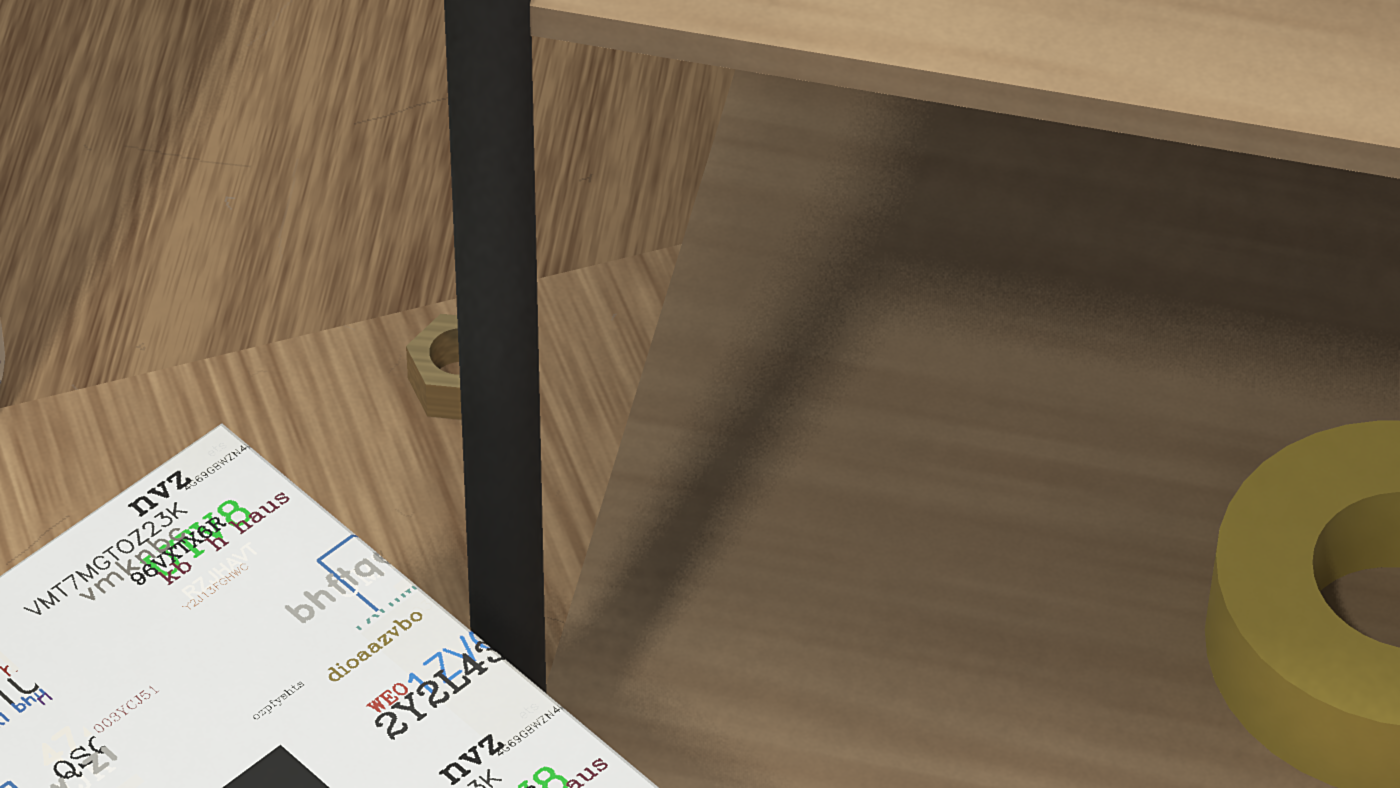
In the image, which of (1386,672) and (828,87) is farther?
(828,87)

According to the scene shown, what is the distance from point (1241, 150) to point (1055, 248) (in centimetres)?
21.6

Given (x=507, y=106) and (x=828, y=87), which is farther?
(x=828, y=87)

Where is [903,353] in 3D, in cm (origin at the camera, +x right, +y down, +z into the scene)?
(3.4, -0.7, 77.6)

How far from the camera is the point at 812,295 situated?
30.89 inches

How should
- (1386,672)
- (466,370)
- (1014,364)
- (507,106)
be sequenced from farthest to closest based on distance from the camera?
(1014,364)
(1386,672)
(466,370)
(507,106)

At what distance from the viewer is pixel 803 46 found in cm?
58.1

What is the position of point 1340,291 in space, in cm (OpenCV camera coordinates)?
(11.0, -1.8, 78.7)

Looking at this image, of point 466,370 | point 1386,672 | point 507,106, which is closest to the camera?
point 507,106

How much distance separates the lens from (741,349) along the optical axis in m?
0.776

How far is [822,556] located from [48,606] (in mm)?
167

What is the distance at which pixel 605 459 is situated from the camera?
767mm

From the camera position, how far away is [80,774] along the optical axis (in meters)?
0.600

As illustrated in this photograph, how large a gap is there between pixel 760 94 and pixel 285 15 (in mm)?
91

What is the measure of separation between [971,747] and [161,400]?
0.154m

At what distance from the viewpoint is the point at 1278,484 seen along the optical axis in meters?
0.733

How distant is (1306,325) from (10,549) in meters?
0.221

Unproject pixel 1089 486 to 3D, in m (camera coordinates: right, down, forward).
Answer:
(0.064, 0.015, 0.757)

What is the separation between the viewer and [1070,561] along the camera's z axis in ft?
2.450

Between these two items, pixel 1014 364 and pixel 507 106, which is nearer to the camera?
pixel 507 106

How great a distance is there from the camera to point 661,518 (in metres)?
0.752

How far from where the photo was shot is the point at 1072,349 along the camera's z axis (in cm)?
77.7

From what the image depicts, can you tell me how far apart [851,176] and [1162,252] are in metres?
0.056
